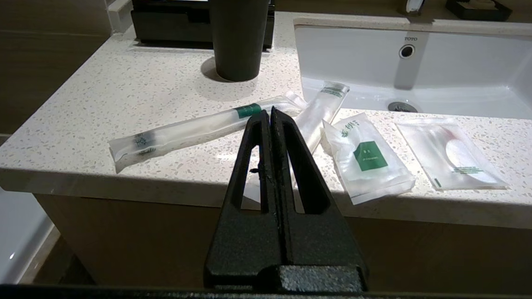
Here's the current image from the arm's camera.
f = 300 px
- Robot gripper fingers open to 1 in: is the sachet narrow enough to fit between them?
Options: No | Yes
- No
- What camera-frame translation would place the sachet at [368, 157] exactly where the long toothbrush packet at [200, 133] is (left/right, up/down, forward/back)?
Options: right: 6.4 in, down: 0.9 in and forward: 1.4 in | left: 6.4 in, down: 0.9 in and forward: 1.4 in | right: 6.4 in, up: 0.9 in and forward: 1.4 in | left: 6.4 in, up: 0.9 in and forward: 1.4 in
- left: 6.4 in, up: 0.9 in and forward: 1.4 in
